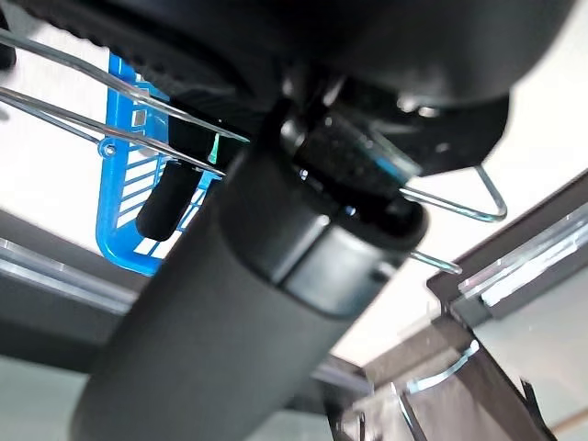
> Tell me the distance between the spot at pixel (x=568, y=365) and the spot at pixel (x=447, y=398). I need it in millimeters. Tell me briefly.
Roughly 475mm.
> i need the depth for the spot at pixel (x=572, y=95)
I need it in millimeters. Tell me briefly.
Roughly 628mm.
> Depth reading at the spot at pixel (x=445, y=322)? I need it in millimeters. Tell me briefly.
It's 1128mm away.
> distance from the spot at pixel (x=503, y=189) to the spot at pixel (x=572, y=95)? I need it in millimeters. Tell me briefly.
~256mm
